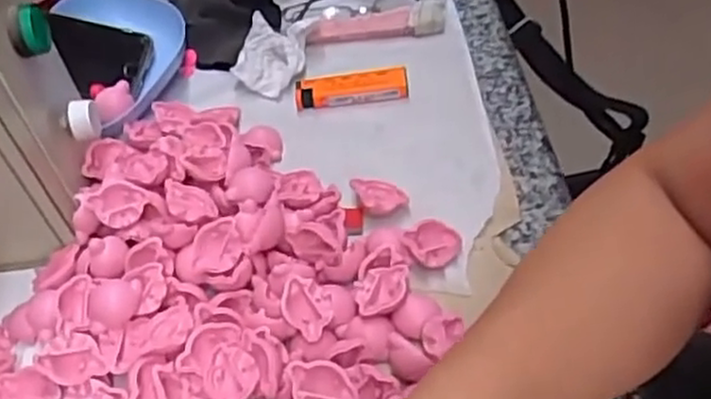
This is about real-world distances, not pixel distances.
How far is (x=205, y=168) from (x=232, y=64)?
145 millimetres

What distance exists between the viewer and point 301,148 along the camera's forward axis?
0.514 metres

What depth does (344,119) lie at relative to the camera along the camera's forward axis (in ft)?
1.755

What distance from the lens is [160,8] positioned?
1.907 ft

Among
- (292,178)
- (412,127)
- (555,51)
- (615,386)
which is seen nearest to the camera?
(615,386)

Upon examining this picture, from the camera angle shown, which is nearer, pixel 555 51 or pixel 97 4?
pixel 97 4

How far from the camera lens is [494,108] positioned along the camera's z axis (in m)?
0.526

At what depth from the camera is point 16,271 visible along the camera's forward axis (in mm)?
453

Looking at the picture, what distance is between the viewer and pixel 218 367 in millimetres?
375

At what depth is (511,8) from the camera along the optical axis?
0.758 meters

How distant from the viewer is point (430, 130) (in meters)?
0.523

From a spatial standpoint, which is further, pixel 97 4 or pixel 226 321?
pixel 97 4

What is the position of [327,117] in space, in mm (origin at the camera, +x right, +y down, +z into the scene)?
(-22, -58, 539)

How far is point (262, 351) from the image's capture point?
383 mm

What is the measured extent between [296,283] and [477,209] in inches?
4.90

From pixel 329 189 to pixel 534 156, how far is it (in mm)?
133

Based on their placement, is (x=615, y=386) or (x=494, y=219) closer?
(x=615, y=386)

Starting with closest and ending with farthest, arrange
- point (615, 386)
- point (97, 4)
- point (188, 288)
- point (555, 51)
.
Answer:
point (615, 386)
point (188, 288)
point (97, 4)
point (555, 51)

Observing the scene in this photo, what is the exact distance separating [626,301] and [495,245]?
0.374ft

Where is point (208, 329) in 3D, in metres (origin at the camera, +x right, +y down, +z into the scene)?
(-0.079, 0.070, 0.387)

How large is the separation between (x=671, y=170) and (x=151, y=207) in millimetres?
284

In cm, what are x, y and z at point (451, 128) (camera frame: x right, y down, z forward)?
(6.3, -4.7, 52.0)

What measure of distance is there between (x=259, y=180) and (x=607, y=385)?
0.228 metres
